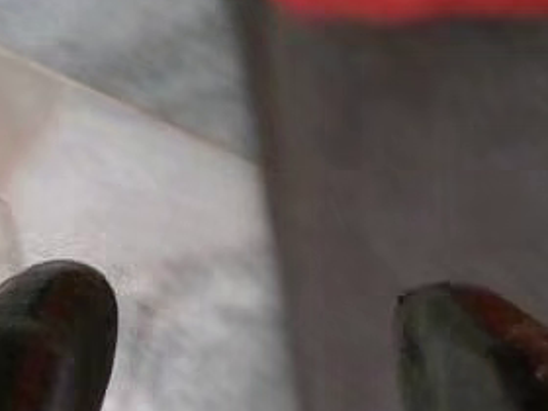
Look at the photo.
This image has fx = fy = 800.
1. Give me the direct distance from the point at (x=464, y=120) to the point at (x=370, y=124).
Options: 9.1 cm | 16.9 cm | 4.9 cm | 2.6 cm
4.9 cm
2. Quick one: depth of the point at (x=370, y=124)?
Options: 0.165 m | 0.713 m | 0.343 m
0.343 m
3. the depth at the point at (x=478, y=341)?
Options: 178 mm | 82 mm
82 mm
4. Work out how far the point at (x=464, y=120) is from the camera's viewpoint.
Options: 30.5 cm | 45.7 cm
30.5 cm
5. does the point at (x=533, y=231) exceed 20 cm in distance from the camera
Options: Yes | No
Yes
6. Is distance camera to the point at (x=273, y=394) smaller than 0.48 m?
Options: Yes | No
No
